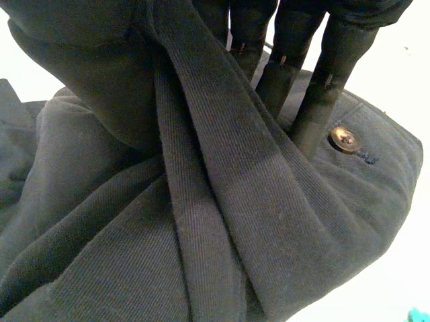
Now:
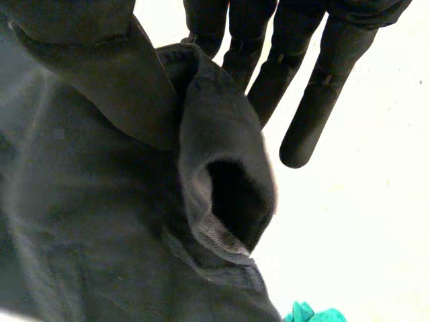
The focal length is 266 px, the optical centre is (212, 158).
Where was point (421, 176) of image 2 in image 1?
out of view
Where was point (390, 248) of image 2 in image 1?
out of view
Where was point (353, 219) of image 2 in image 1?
out of view
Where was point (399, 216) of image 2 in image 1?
out of view
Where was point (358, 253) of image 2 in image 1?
out of view
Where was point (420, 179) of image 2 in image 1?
out of view
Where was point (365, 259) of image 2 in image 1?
out of view
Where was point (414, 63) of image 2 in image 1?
out of view
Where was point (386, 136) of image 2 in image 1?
out of view
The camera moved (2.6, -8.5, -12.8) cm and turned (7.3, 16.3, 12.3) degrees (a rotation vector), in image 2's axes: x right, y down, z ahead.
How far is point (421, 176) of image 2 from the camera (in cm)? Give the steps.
Same point in image 1: out of view, so can't triangulate
Estimated depth ≈ 57.1 cm
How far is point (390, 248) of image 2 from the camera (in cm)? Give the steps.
Same point in image 1: out of view, so can't triangulate
Estimated depth ≈ 61.2 cm
